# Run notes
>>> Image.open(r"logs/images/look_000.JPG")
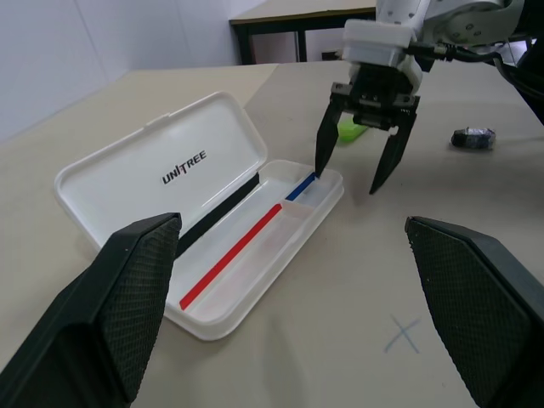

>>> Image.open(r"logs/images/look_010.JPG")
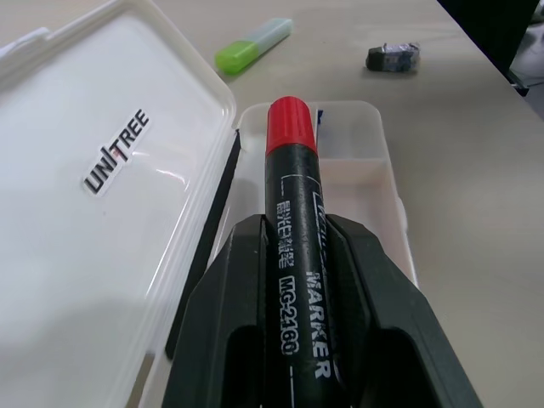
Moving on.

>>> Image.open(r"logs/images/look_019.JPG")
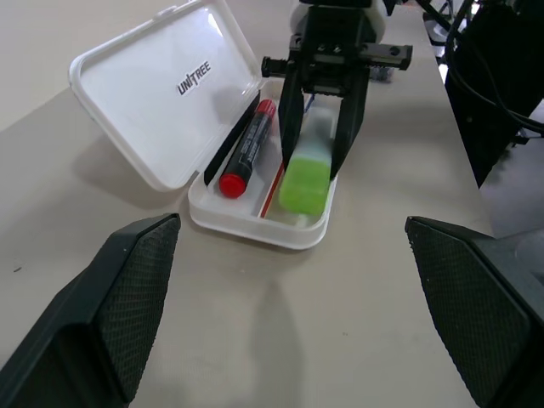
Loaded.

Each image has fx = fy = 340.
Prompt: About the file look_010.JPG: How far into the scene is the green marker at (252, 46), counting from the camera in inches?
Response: around 11.4 in

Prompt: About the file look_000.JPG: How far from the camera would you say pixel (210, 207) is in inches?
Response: around 11.7 in

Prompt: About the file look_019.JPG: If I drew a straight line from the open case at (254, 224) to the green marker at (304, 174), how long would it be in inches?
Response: around 1.7 in

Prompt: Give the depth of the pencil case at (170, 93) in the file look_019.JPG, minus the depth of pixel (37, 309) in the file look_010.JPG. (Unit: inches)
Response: 4.7 in

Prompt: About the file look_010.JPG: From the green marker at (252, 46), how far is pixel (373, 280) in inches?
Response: around 10.9 in

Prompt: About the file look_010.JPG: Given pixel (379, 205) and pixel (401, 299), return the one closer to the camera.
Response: pixel (401, 299)

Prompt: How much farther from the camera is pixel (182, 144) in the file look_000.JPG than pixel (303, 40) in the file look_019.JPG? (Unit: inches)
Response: 2.9 in

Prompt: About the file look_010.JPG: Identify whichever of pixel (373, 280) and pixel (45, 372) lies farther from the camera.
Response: pixel (45, 372)

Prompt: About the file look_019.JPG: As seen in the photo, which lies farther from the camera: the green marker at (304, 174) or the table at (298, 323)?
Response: the green marker

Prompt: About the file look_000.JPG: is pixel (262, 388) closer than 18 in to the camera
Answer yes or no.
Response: yes

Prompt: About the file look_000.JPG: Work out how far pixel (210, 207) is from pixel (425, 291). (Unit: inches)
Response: around 9.0 in

